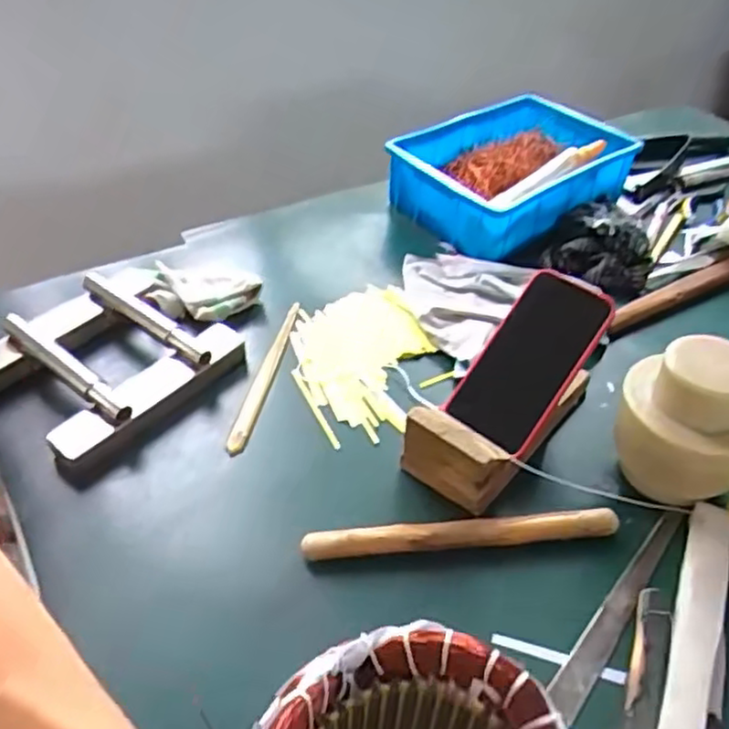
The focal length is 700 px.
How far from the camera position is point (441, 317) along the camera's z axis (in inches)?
29.31

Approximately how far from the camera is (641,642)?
49.1 cm

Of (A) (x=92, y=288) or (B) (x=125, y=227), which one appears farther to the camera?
(B) (x=125, y=227)

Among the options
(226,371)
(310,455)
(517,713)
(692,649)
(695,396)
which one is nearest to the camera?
(517,713)

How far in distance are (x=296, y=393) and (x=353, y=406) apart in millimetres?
58

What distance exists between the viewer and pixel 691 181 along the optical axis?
1.053 metres

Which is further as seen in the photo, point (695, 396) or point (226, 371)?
point (226, 371)

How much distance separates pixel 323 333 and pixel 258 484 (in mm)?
197

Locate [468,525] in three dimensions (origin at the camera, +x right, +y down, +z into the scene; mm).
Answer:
(82, 127, 555)

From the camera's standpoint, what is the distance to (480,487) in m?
0.558

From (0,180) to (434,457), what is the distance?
1.522 m

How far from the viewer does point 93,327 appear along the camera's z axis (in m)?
0.717

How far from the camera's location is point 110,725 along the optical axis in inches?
9.48

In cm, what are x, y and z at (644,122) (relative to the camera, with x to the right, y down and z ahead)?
(50.5, -43.6, 126.6)

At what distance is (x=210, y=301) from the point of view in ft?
2.393

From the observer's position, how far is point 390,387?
0.702 meters

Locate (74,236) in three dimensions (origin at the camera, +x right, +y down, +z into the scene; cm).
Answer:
(-71.6, -31.7, 173.4)

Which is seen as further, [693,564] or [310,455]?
[310,455]

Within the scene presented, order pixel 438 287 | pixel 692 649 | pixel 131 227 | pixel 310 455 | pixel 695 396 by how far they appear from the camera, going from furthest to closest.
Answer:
pixel 131 227, pixel 438 287, pixel 310 455, pixel 695 396, pixel 692 649

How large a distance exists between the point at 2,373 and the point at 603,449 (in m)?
0.555

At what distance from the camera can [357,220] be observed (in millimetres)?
935

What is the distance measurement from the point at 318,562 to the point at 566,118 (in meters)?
0.764

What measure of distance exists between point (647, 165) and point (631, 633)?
2.578ft
